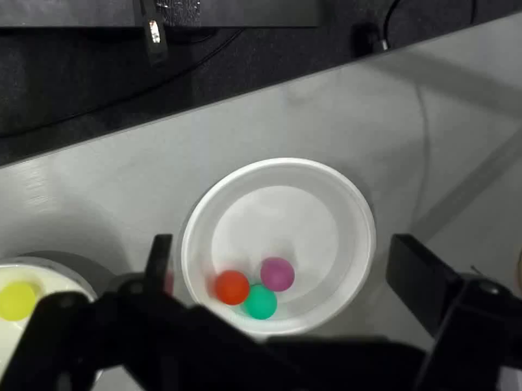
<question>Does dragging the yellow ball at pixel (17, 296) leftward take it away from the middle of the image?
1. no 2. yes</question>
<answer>2.</answer>
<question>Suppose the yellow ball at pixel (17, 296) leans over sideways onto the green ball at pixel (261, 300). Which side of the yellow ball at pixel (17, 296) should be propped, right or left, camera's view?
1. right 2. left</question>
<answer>1.</answer>
